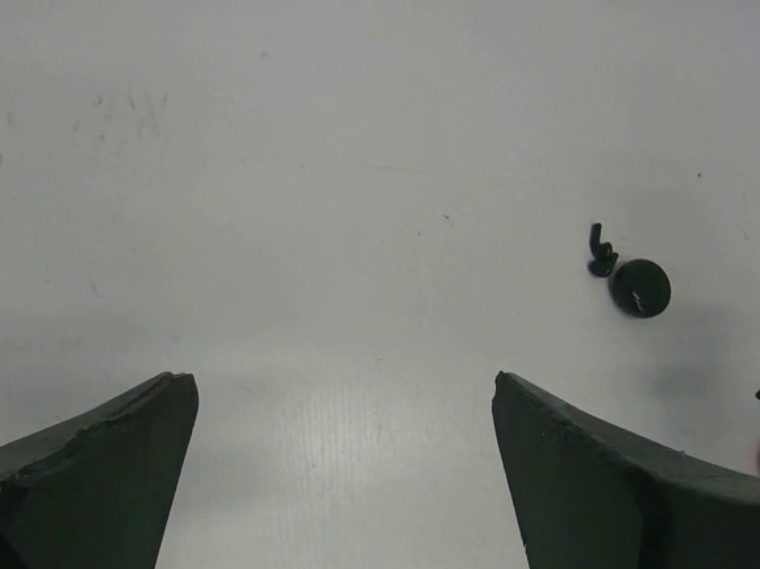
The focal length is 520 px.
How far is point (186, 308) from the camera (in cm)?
31.9
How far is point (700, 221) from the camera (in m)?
0.469
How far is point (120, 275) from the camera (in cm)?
31.1
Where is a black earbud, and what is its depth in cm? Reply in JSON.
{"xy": [638, 285], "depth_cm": 41.1}
